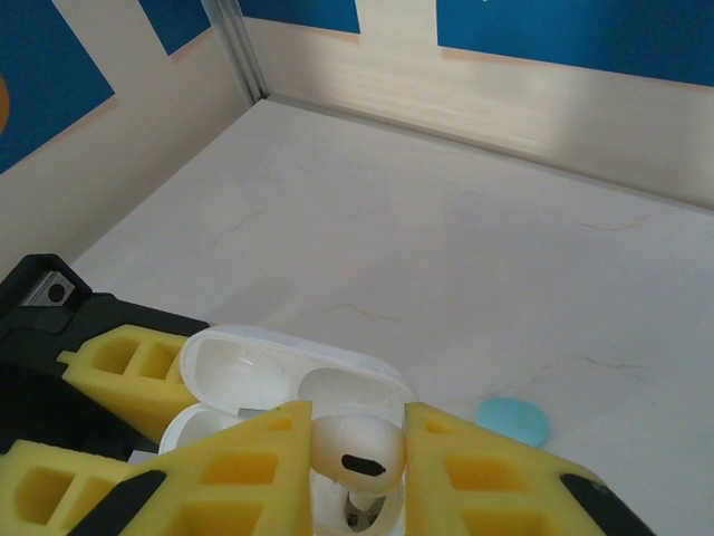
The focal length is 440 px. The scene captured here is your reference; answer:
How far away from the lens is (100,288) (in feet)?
1.95

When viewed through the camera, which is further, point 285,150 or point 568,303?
point 285,150

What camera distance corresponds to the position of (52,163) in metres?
0.62

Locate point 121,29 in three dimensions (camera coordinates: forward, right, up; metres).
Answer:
(0.630, -0.339, 0.345)

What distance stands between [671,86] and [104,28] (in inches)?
28.14

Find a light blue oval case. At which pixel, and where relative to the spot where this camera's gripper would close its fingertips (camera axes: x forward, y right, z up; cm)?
[513, 422], offset (27.6, 13.5, -9.9)

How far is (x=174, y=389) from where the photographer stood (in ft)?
0.37

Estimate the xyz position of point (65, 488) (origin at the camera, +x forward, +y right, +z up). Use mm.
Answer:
(100, -67, -51)

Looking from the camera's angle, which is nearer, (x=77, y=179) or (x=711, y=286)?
(x=711, y=286)

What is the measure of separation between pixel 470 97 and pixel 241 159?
1.204 ft

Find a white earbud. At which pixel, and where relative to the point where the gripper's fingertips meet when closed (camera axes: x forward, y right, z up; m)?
(357, 444), offset (-0.013, -0.001, 0.001)

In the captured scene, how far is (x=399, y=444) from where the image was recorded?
8.2 cm

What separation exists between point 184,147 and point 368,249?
1.464 feet

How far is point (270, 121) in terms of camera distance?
2.510 feet

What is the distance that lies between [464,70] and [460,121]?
7.9 centimetres

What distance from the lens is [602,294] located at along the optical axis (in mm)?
452

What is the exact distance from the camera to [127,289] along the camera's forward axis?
0.58 meters

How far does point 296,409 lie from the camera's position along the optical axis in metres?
0.09

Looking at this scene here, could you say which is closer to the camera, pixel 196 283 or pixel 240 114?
pixel 196 283
